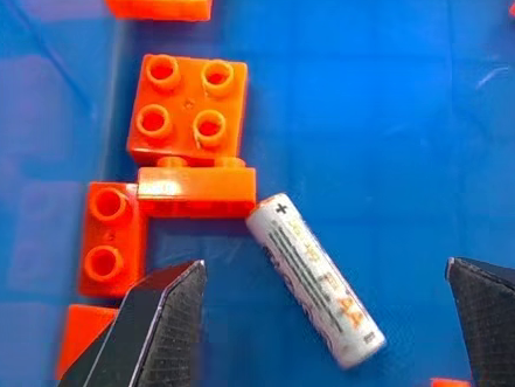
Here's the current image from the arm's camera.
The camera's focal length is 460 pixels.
<question>Determine whether the small silver-grey cylindrical battery is wider than 1 inch.</question>
<answer>nope</answer>
<question>Let me know the depth of the small silver-grey cylindrical battery.</question>
<answer>4.8 inches</answer>
<question>From end to end, how long is the small silver-grey cylindrical battery?</question>
<answer>2.0 inches</answer>
